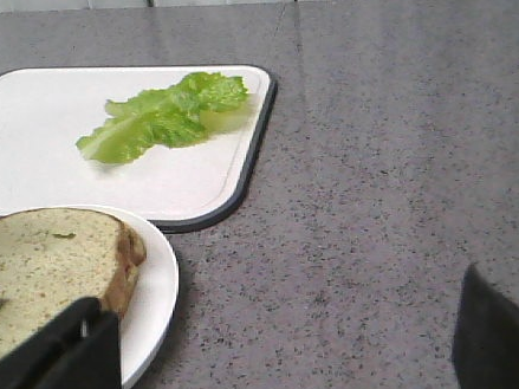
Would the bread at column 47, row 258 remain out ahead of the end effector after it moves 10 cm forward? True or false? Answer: true
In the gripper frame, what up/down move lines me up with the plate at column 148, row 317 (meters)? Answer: 0.126 down
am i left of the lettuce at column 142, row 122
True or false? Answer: false
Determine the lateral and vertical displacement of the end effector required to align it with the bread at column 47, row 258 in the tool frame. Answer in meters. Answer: 0.138 to the left, 0.098 down
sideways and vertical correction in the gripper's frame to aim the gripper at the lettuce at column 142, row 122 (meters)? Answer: 0.118 to the left, 0.063 down
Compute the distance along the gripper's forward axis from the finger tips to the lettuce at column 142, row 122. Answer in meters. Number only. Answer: 0.388
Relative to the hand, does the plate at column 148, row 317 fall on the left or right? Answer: left
